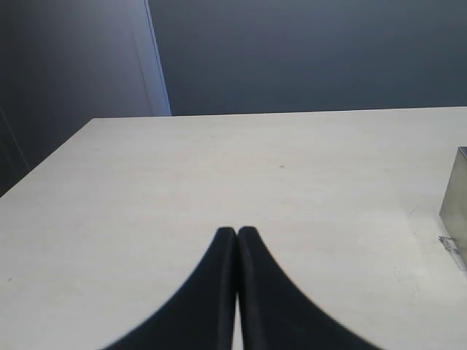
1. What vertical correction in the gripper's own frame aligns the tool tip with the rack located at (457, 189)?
down by 3.5 inches
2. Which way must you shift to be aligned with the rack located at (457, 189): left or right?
right
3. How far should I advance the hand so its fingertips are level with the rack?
roughly 9.4 inches
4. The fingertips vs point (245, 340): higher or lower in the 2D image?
higher
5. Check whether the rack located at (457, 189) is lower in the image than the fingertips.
no
